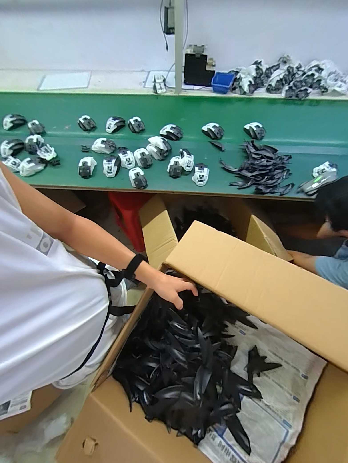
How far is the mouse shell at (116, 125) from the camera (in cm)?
92.4
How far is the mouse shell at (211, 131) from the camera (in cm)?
89.2
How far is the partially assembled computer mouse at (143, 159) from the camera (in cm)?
82.5
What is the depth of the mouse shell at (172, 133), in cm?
88.9
